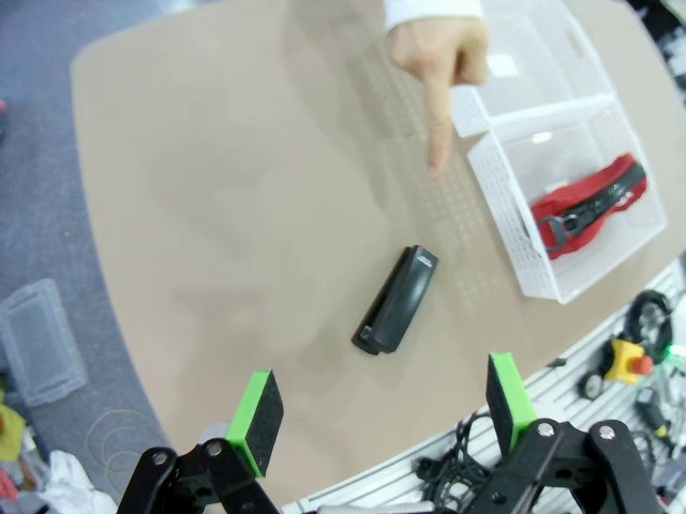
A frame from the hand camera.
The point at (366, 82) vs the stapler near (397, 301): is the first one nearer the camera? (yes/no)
No.

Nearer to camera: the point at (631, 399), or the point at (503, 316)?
Between the point at (631, 399) and the point at (503, 316), the one that comes first in depth is the point at (503, 316).

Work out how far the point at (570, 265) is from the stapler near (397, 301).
The direct distance between the point at (570, 265) and the stapler near (397, 301) works out to 28.1 cm.

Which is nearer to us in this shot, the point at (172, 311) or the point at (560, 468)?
Of the point at (560, 468) and the point at (172, 311), the one nearer the lens is the point at (560, 468).

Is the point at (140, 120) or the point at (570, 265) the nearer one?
Between the point at (140, 120) and the point at (570, 265), the one more in the foreground is the point at (140, 120).

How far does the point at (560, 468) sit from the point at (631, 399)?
Taking depth into account, the point at (631, 399) and the point at (560, 468) are 84.1 cm apart.

